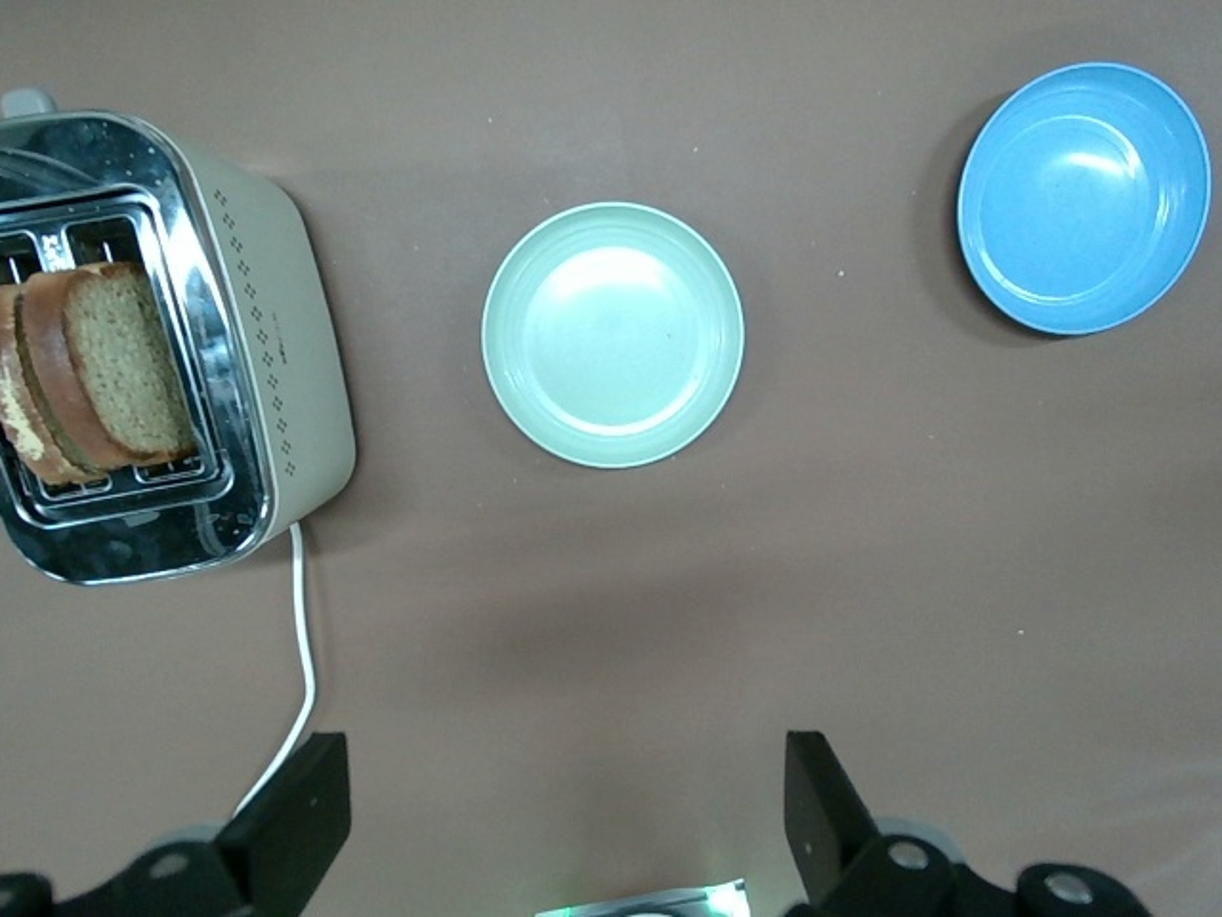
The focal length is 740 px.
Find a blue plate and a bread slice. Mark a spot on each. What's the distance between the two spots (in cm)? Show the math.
Blue plate: pixel (1083, 190), depth ≈ 57.4 cm
Bread slice: pixel (96, 333), depth ≈ 37.0 cm
Gap in the image plane ≈ 64.6 cm
Depth gap = 57.4 − 37.0 = 20.4 cm
Straight-line distance = √(gap in the image plane² + depth gap²) = √(64.6² + 20.4²) = 67.7 cm
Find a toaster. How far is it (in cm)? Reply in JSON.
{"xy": [96, 186], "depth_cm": 37.8}
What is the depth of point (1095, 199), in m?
0.576
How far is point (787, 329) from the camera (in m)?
0.590
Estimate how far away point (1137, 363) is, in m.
0.607
